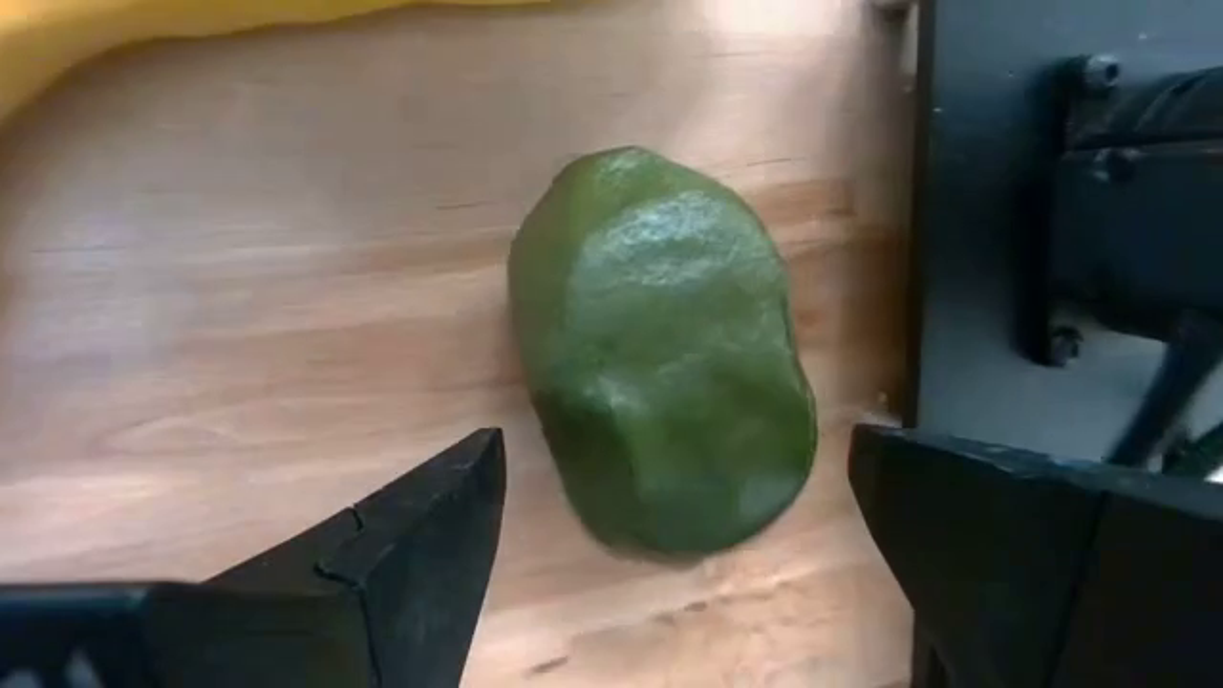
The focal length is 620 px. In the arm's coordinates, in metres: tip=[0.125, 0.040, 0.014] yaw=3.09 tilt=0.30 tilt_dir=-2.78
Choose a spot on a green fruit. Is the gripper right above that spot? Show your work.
Green fruit: at (673, 402)
Spot straight below the gripper: (683, 450)
Error right in the picture ≈ -0.006 m
Error up in the picture ≈ 0.012 m
Picture right, in the arm's axes = (cos(yaw), sin(yaw)) = (cos(3.09), sin(3.09)) = (-0.999, 0.052)
Picture up, in the arm's axes = (-sin(yaw), cos(yaw)) = (-0.052, -0.999)
Move = error right · picture right + error up · picture up = -0.006 · (-0.999, 0.052) + 0.012 · (-0.052, -0.999) = (0.005, -0.012) m
Target = tip + move = (0.125, 0.040) + (0.005, -0.012) = (0.130, 0.028) m
Length of the move = √(0.005² + (-0.012)²) = 0.013 m
Lined up (within 0.02 m)? 0.013 < 0.02, so yes
